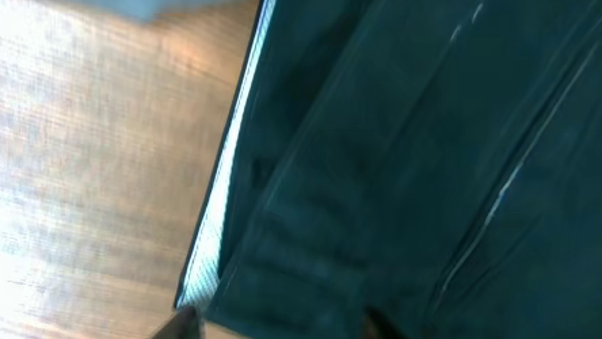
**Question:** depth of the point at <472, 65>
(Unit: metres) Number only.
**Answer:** 0.190

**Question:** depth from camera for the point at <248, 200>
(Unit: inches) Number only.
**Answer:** 7.3

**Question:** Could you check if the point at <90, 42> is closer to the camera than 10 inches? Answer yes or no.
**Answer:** Yes.

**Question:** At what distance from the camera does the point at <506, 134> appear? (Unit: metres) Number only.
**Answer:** 0.201

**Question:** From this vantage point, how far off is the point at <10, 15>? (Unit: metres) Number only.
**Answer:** 0.152

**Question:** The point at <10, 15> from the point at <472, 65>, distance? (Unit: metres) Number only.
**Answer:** 0.181

